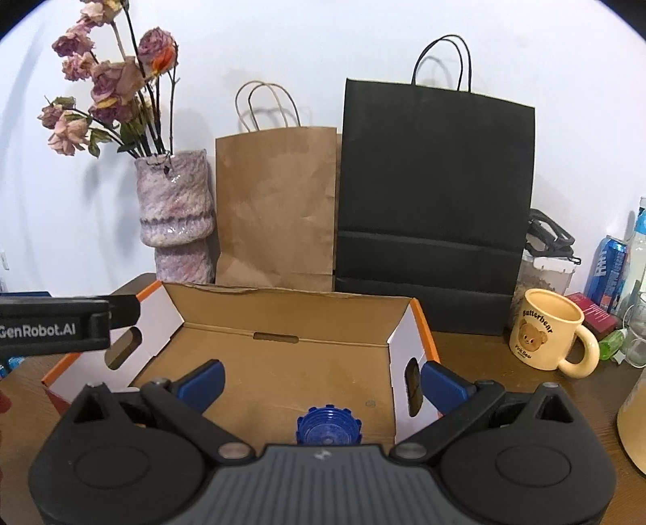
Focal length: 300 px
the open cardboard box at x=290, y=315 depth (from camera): 14.3 inches
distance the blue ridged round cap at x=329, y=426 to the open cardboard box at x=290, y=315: 6.5 inches
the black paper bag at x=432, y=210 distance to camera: 13.6 inches
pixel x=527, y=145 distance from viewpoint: 10.9 inches
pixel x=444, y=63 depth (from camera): 13.4 inches
